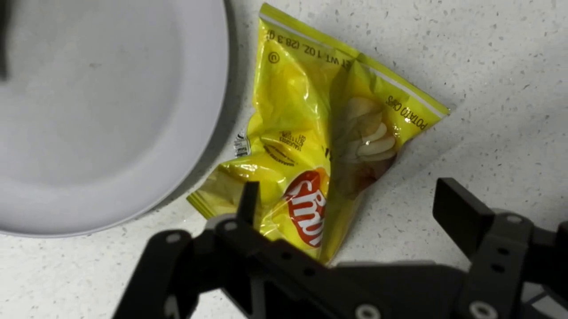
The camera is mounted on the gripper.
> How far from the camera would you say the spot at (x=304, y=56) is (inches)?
6.8 inches.
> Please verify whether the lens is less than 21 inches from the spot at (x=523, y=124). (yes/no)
Yes.
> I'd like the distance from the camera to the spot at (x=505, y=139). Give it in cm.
24.1 centimeters.
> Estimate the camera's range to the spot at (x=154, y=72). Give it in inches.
8.5 inches.
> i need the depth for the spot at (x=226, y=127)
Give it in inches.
9.1 inches.
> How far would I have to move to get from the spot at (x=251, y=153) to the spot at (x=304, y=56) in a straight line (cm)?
6.9 centimeters.
